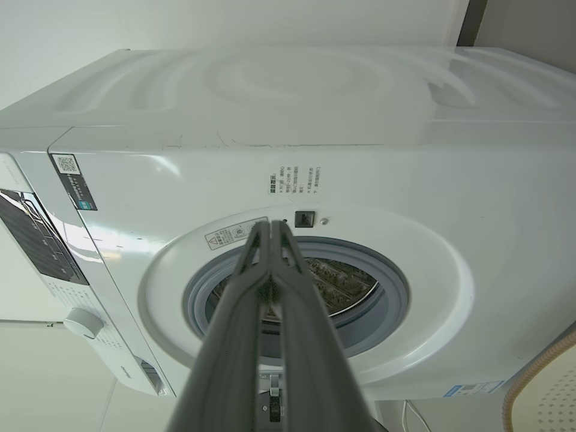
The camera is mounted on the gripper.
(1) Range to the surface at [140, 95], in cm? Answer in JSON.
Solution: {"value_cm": 37.1}
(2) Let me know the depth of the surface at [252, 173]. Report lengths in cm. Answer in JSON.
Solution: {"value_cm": 28.0}
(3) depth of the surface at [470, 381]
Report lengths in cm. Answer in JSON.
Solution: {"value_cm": 62.5}
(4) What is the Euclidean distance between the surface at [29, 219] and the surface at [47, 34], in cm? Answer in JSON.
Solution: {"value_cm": 66.7}
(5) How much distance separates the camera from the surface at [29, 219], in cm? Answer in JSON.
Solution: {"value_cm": 31.6}
